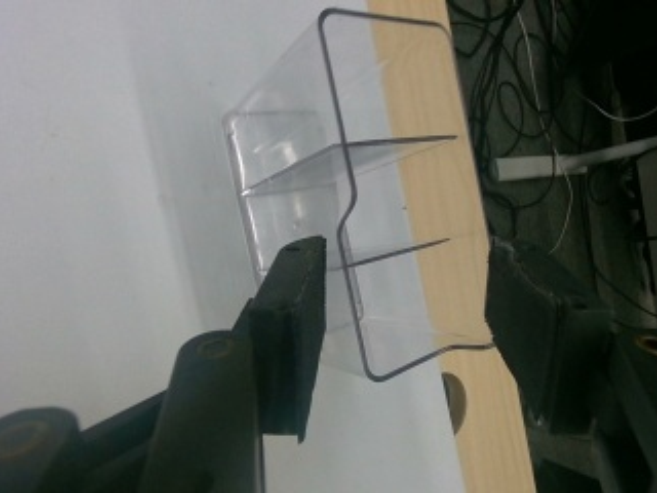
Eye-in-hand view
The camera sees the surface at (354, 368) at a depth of 0.170 m.
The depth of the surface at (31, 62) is 0.195 m.
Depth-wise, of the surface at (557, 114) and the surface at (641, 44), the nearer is the surface at (641, 44).
